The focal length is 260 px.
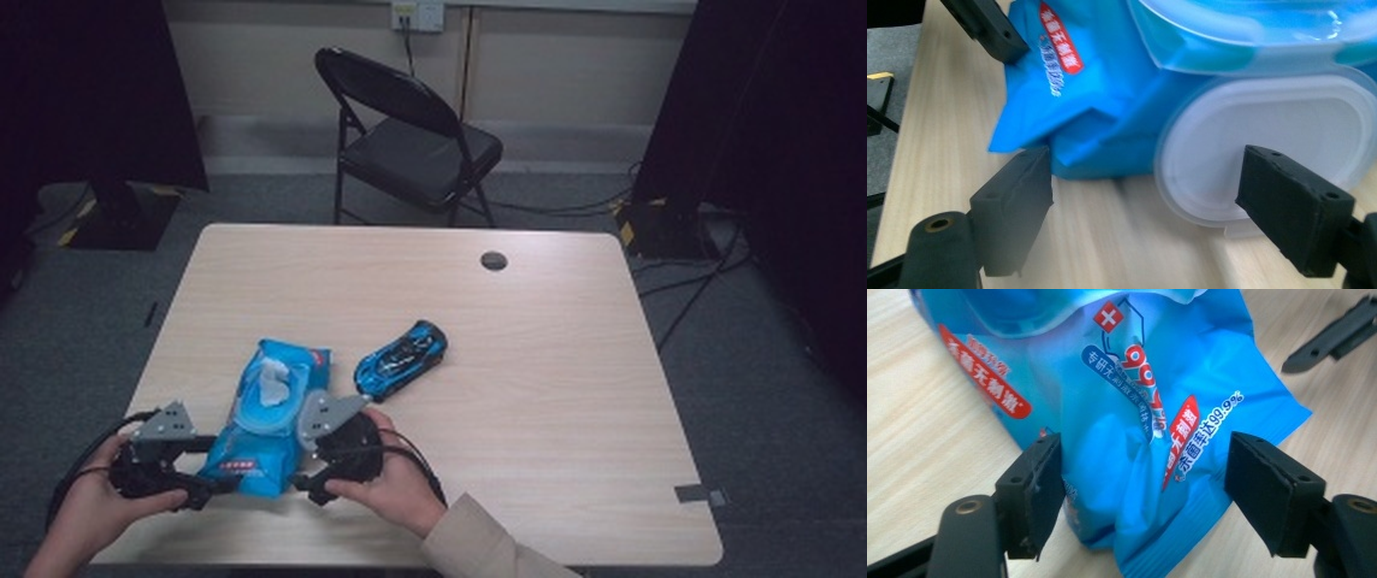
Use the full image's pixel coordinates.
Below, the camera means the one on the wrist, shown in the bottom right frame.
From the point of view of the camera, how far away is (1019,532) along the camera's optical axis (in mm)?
66

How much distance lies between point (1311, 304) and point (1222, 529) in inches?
7.75

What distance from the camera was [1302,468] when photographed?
68 millimetres

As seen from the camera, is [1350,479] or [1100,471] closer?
[1100,471]

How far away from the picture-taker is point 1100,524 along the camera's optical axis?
0.284 feet

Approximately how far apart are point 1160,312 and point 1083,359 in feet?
0.103

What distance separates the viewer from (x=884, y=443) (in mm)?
135

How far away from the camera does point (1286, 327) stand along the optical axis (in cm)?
19.3

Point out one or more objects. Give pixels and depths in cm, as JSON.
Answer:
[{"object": "blue wipes pack", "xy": [1138, 426], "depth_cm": 8.8}]

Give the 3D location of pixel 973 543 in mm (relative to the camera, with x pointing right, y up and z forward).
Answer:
(-30, -22, 51)

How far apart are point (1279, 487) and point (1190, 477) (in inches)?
1.30

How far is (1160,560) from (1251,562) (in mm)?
65

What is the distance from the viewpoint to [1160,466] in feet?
0.279

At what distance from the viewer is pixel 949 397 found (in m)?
0.148

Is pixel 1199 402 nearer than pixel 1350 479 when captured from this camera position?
Yes

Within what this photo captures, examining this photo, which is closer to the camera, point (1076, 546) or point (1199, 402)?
point (1199, 402)

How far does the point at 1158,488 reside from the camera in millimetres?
84

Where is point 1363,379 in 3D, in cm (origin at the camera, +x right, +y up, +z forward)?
(16.6, 3.7, 17.9)
